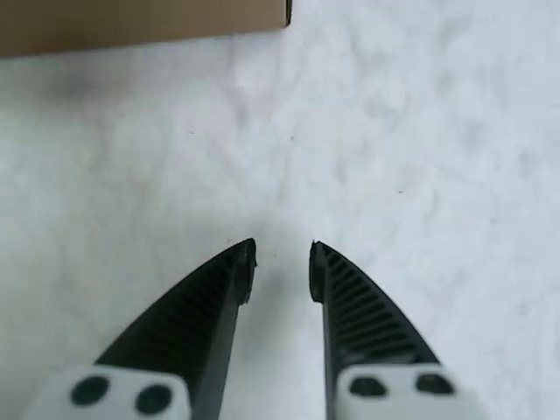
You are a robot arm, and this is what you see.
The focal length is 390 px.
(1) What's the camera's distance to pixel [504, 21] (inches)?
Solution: 7 inches
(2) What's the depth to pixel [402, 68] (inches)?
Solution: 7 inches
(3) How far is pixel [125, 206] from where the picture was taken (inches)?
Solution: 7 inches
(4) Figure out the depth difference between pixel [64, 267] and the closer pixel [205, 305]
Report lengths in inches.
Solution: 2 inches
